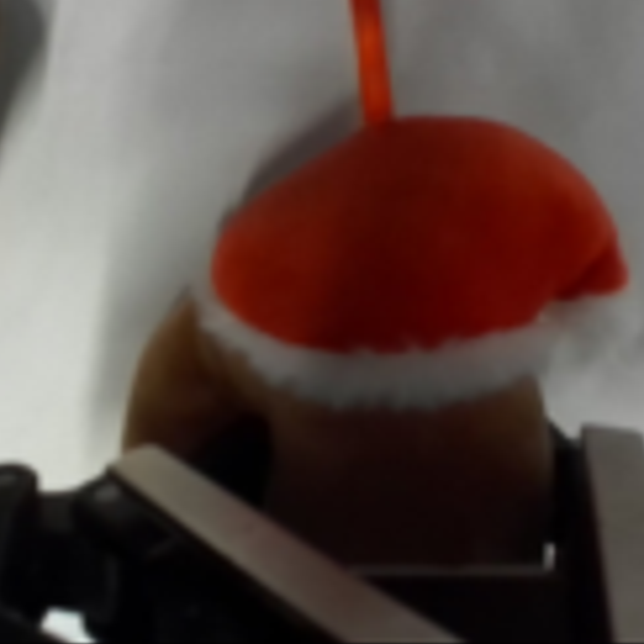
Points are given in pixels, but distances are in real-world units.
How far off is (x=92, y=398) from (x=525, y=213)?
0.115 metres

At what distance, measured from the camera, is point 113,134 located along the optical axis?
14.7 cm

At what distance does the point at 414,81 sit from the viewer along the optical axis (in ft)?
0.489

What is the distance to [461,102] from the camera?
0.151 metres

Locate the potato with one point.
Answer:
(398, 366)

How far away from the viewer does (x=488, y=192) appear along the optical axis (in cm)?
12.6

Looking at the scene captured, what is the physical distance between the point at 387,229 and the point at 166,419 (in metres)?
0.056

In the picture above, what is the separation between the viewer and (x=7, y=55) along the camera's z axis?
14.1 cm

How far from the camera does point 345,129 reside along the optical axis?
0.497ft

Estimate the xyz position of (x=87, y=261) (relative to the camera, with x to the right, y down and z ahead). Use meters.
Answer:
(-0.059, -0.015, 0.156)

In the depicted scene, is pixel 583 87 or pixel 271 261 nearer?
pixel 271 261

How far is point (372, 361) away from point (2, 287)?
99 millimetres

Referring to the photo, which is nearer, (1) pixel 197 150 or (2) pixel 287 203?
(2) pixel 287 203

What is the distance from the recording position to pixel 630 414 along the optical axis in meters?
0.176

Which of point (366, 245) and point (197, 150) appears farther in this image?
point (197, 150)

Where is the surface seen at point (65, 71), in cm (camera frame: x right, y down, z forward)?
(-6.0, -5.9, 14.3)

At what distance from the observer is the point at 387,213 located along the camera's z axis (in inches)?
4.83

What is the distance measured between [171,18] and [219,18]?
0.011m
